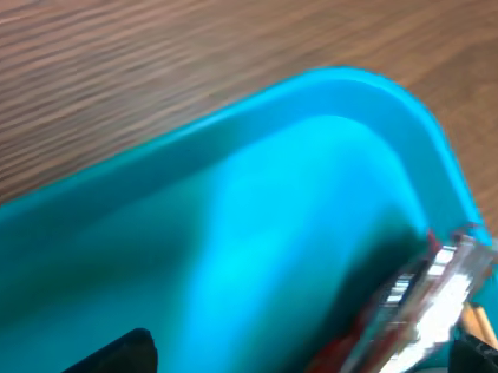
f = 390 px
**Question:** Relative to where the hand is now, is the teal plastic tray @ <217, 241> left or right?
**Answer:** left

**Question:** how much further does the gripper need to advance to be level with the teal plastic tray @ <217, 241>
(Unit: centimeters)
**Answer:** 5.0

